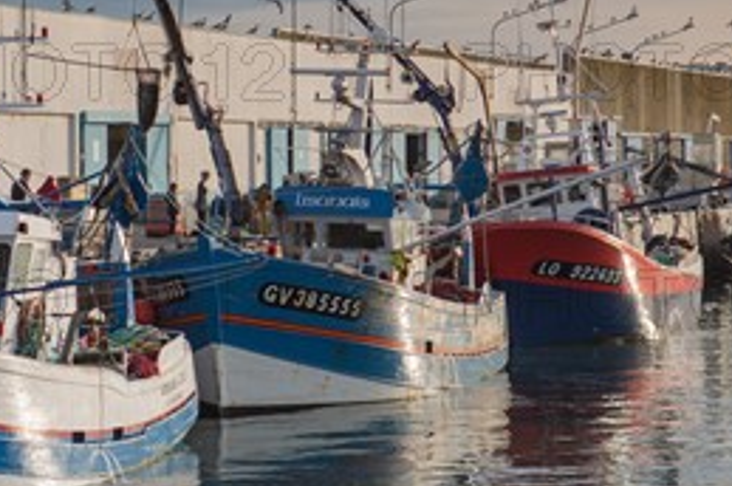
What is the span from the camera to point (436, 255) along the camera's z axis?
1953 inches

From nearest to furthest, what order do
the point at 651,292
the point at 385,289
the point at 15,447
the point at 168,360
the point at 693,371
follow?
1. the point at 15,447
2. the point at 168,360
3. the point at 385,289
4. the point at 693,371
5. the point at 651,292

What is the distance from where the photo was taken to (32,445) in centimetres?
2769

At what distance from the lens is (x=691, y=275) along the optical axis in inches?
2511

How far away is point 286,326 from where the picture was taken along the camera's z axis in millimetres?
37225

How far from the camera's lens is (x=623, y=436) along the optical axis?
119 ft

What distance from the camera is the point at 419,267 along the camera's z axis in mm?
42415

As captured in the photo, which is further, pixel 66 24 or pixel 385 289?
pixel 66 24

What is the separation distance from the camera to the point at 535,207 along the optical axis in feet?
184

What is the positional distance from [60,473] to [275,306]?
29.5 ft

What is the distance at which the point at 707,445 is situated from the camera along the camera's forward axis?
35176mm

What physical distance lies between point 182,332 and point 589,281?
1800 cm

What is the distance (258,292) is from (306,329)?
1.27m

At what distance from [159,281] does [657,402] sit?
9499 mm

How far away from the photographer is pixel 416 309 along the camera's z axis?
40.1 meters

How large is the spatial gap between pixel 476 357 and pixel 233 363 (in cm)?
759

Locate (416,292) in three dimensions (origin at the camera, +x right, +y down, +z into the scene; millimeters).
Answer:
(850, 830, 40510)

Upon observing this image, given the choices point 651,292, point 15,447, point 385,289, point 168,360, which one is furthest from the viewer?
point 651,292

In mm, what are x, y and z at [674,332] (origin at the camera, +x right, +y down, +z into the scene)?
(7366, 2123, 58306)

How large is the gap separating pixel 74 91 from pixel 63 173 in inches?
86.1

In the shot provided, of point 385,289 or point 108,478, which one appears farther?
point 385,289

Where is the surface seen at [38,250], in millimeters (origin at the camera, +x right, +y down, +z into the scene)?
(-3997, 92, 29035)

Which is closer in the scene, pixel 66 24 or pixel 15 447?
pixel 15 447
